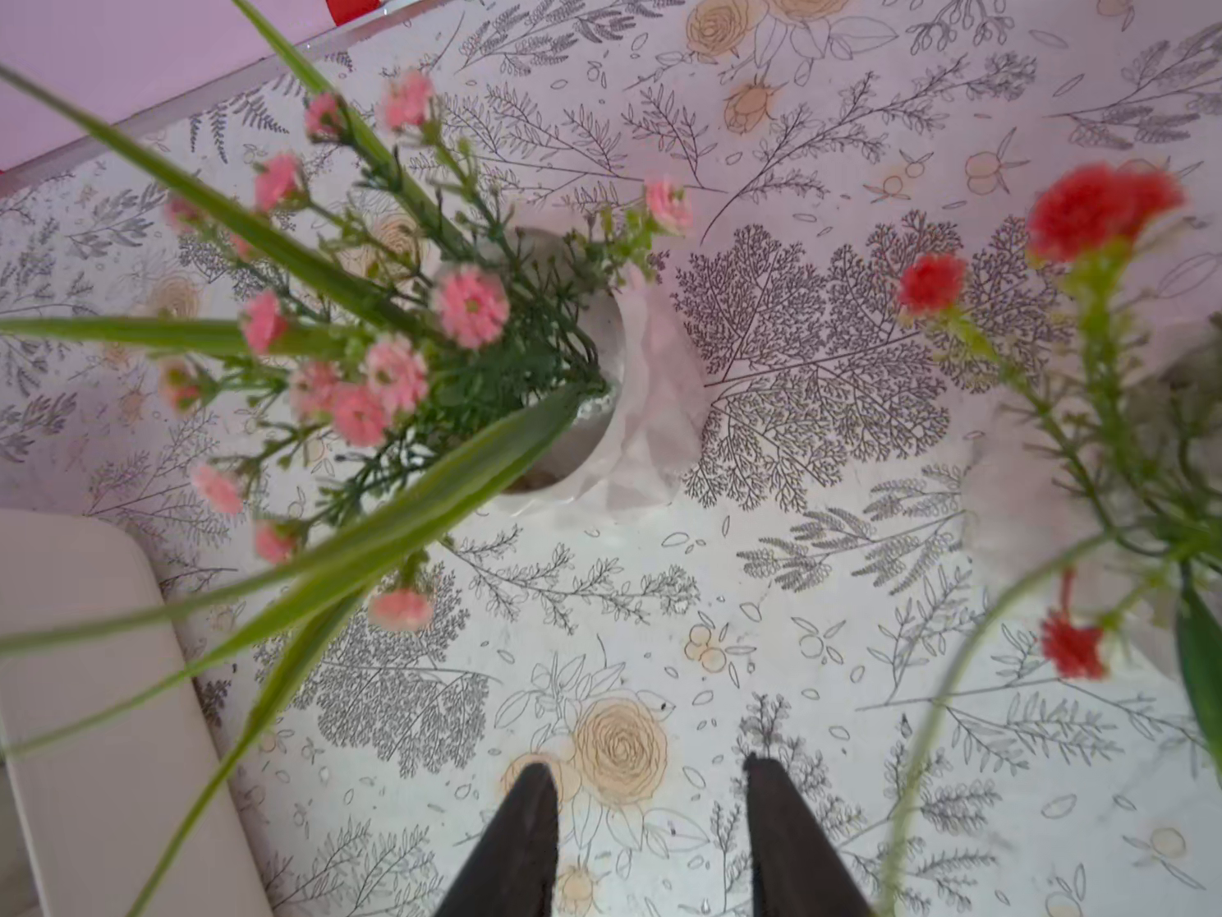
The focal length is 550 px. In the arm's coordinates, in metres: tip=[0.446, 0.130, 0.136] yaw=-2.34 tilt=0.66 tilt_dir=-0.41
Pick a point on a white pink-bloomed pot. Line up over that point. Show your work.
White pink-bloomed pot: pixel (638, 408)
Going straight down, the gripper lands at: (733, 676)
Error right in the image: about -0.016 m
Error up in the image: about 0.078 m
Image right, in the arm's axes = (cos(yaw), sin(yaw)) = (cos(-2.34), sin(-2.34)) = (-0.696, -0.718)
Image up, in the arm's axes = (-sin(yaw), cos(yaw)) = (0.718, -0.696)
Move = error right * image right + error up * image up = -0.016 * (-0.696, -0.718) + 0.078 * (0.718, -0.696) = (0.067, -0.043) m
Target = tip + move = (0.446, 0.130) + (0.067, -0.043) = (0.513, 0.087) m
Length of the move = sqrt(0.067^2 + (-0.043)^2) = 0.080 m
Lined up before moving (within 0.02 m)? 0.080 >= 0.02, so no
